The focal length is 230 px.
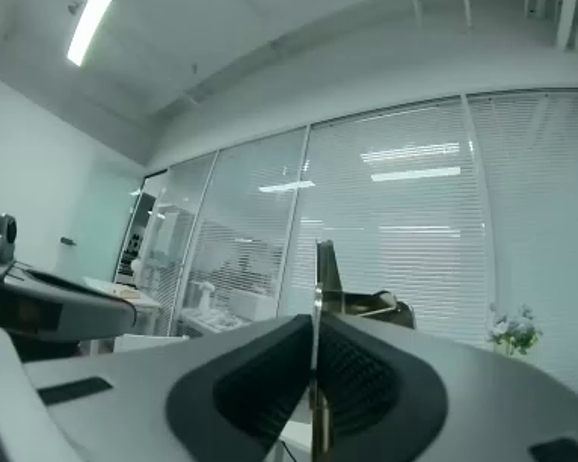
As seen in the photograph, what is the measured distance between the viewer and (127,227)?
3392mm

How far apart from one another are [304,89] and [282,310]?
1.819 metres

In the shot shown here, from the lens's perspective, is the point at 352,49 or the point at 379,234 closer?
the point at 379,234

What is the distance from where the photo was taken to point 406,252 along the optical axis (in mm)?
1028

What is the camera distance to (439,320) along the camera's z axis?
2.830 feet

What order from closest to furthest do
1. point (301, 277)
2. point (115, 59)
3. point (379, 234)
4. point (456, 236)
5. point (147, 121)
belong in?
point (456, 236) → point (379, 234) → point (301, 277) → point (115, 59) → point (147, 121)

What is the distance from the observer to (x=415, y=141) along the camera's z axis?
44.54 inches

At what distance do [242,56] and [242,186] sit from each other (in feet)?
5.550

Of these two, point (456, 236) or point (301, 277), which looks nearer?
point (456, 236)

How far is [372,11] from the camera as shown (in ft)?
4.976

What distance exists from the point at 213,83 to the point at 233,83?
1.116 ft

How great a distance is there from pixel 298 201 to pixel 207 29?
2.293m

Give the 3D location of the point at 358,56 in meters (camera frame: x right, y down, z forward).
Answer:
(0.583, -1.500, 1.558)

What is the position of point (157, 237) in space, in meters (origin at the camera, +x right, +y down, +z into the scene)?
(-1.577, 0.113, 2.593)

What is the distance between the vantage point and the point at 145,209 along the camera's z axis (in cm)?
332.7

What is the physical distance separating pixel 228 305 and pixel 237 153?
54.16 inches

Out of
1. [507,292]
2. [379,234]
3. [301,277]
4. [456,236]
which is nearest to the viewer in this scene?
[507,292]

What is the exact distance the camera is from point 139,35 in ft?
6.507

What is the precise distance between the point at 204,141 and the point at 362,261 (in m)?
2.389

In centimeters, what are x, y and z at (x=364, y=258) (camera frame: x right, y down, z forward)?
(38.9, 15.2, 115.0)

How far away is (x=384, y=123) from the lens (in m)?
1.286

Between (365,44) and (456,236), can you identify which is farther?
(365,44)

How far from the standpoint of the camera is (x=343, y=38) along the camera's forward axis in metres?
1.744
